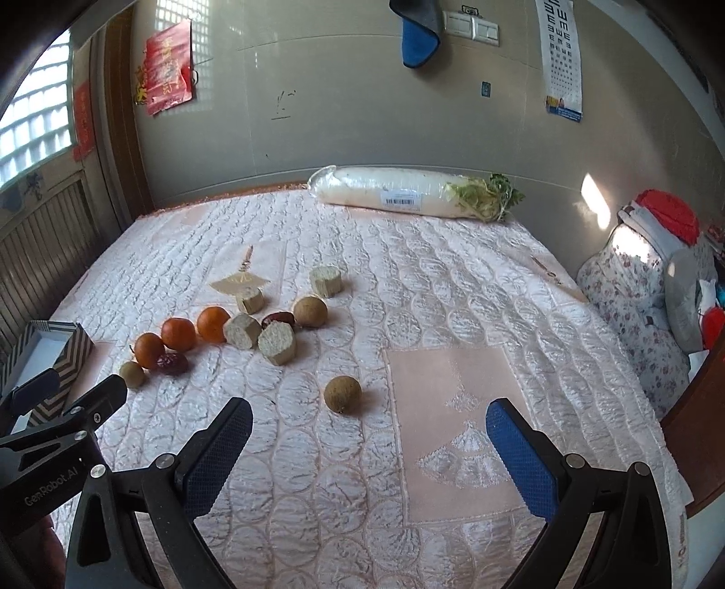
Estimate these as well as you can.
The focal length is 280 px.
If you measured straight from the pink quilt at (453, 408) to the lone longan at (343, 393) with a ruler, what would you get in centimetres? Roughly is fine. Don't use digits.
Eight centimetres.
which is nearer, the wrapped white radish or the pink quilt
The pink quilt.
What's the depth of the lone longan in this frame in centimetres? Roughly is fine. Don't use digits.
Seventeen centimetres.
